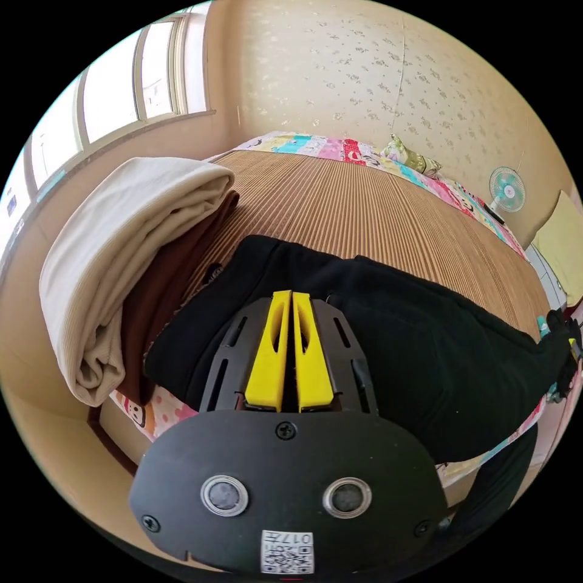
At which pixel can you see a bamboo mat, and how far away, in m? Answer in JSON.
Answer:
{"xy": [364, 213], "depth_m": 0.386}

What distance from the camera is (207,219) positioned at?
0.865 ft

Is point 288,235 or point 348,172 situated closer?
point 288,235

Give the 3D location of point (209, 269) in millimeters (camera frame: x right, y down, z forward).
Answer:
(-139, -43, 256)

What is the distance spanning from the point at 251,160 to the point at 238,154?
0.481ft

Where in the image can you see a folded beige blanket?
[121,243]

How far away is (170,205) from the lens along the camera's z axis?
164 mm

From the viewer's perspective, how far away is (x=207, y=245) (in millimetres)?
263

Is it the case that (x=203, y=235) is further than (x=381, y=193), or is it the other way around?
(x=381, y=193)

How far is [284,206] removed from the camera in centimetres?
38.1

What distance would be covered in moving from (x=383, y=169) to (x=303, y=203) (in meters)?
0.680

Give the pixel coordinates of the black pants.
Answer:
(426,340)

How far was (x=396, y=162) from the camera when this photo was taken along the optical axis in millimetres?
878

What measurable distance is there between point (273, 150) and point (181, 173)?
0.774 meters

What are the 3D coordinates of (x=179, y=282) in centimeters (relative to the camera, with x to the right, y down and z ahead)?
(-15.7, -1.8, 20.0)

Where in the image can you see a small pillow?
(410,159)

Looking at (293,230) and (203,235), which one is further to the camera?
(293,230)

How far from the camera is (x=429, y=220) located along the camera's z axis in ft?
1.387

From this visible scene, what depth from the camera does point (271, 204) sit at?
1.252 ft

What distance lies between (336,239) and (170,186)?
0.961 feet

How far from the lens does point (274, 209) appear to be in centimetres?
36.9
